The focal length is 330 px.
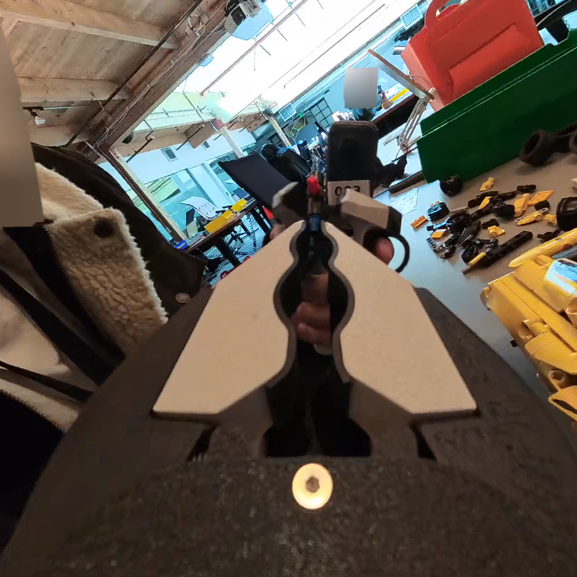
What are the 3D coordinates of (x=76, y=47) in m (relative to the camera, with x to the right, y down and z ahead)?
(-2.433, -2.797, 3.805)

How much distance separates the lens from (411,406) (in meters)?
0.065

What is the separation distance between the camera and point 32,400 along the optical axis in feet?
0.837

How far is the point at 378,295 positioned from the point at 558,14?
118.6 cm

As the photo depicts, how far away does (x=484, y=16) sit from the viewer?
30.04 inches

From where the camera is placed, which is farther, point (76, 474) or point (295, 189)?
point (295, 189)

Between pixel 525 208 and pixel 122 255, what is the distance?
1.364ft

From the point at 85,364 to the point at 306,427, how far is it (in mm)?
186

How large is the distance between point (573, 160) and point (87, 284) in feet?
1.763

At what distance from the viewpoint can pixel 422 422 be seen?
0.063m

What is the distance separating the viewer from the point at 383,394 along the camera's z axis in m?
0.067

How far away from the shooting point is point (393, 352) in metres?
0.075

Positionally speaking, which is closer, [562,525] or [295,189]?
[562,525]

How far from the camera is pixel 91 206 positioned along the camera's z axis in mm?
329

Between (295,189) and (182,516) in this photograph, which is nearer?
(182,516)

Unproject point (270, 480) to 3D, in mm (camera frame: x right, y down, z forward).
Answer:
(-2, 29, 54)

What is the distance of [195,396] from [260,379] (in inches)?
0.52

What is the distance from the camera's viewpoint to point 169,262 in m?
0.386

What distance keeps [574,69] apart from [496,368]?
540 millimetres

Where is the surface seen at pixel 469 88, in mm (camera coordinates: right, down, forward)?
(521, -577, 851)

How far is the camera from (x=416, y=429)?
6.2 cm
